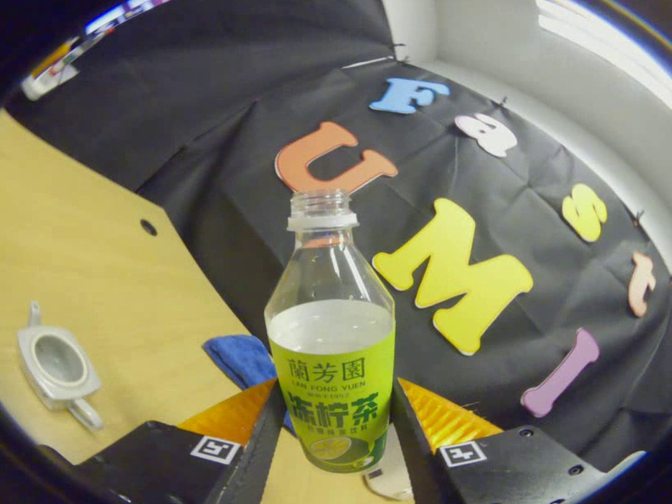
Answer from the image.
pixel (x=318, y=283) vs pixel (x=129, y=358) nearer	pixel (x=318, y=283)
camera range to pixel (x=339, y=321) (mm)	105
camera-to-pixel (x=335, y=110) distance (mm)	882
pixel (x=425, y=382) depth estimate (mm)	494
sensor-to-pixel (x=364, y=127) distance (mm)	838
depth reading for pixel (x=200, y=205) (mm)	736
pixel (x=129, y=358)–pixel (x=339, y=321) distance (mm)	275
